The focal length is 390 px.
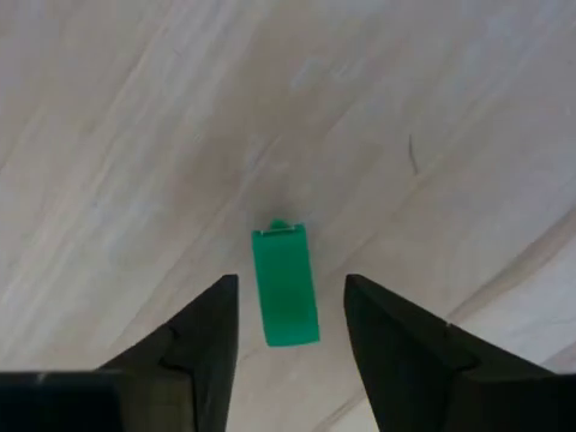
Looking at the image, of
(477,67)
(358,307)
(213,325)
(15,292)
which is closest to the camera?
(213,325)

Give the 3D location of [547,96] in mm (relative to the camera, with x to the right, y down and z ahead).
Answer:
(76, -35, 121)

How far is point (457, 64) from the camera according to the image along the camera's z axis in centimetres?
11.6

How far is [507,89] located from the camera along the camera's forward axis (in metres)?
0.120

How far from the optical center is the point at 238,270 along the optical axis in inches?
5.61

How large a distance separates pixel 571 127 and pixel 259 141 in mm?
95

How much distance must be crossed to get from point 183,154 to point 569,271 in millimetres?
142

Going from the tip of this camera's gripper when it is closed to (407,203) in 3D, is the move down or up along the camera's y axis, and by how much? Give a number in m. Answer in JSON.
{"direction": "up", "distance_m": 0.024}

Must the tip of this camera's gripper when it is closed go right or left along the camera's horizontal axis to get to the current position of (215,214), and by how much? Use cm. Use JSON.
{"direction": "left", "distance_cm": 2.6}

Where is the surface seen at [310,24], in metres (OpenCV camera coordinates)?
(0.006, -0.054, 0.110)

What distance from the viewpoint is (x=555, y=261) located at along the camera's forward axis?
0.145 metres

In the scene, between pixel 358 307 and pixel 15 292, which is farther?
pixel 15 292

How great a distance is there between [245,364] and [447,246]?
0.302 feet

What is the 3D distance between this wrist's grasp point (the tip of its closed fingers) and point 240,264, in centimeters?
3.6

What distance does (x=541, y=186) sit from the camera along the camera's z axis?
5.22 inches

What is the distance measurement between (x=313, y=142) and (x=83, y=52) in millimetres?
74

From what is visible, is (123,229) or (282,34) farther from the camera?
(123,229)

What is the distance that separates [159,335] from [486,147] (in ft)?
0.367

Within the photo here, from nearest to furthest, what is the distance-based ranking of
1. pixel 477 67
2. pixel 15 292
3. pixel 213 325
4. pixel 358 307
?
1. pixel 213 325
2. pixel 358 307
3. pixel 477 67
4. pixel 15 292

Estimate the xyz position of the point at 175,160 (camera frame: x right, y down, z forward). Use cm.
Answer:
(-3.7, -1.8, 12.5)

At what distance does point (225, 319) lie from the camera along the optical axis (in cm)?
8.0

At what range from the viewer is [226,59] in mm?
113

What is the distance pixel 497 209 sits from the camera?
13.6 centimetres

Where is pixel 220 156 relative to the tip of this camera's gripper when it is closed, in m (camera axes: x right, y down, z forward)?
(-0.022, -0.039, 0.015)

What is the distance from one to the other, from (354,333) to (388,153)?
58 mm

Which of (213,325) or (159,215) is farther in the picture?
(159,215)

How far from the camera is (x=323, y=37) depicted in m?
0.112
